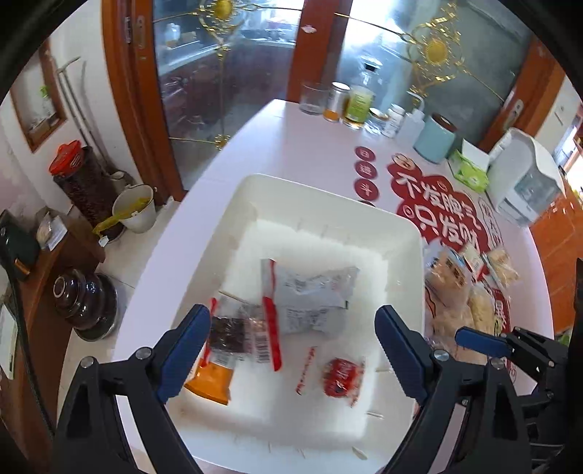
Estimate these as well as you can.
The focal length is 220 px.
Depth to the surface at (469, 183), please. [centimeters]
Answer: 51.2 centimeters.
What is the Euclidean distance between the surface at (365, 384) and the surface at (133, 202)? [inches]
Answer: 52.2 inches.
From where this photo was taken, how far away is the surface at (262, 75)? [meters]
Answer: 0.567 meters.
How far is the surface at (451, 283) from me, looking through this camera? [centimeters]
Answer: 28.4 centimeters.
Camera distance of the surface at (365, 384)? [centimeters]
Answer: 23.5 centimeters.
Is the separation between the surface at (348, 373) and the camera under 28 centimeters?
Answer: Yep.
